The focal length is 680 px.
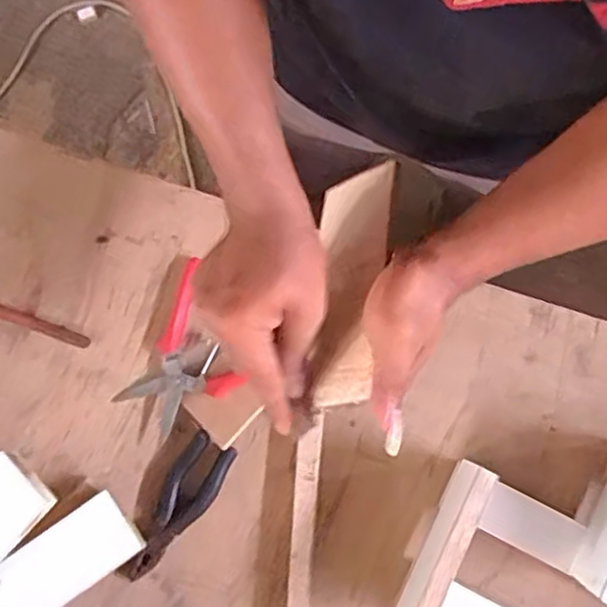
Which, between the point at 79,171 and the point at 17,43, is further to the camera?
the point at 17,43

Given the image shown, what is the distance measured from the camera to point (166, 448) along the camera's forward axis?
66.5 centimetres

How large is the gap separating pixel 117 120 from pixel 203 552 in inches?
40.87

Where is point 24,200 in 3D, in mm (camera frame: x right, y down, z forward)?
(-283, -107, 719)

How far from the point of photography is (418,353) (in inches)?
16.75

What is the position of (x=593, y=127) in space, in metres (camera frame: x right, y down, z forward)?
(0.180, -0.109, 0.406)

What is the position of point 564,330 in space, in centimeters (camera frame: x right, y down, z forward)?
(26.1, 2.6, 66.4)

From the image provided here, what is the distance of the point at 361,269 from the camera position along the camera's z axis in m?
0.491

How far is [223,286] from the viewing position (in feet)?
1.403

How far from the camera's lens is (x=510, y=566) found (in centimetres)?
64.6

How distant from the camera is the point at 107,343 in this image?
27.04 inches

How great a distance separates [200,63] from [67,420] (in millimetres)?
405

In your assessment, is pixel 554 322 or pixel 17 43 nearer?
pixel 554 322

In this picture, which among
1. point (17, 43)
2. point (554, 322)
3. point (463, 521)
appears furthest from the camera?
point (17, 43)

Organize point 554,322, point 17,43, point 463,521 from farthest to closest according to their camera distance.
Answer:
point 17,43, point 554,322, point 463,521

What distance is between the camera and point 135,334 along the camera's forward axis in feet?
2.254

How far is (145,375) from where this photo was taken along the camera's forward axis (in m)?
0.684

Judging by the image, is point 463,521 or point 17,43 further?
point 17,43

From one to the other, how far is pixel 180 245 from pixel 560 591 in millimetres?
496

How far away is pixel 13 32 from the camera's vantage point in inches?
57.36

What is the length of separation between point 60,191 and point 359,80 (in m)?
0.395

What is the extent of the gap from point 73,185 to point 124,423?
251 mm

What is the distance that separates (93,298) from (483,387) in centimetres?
39.7
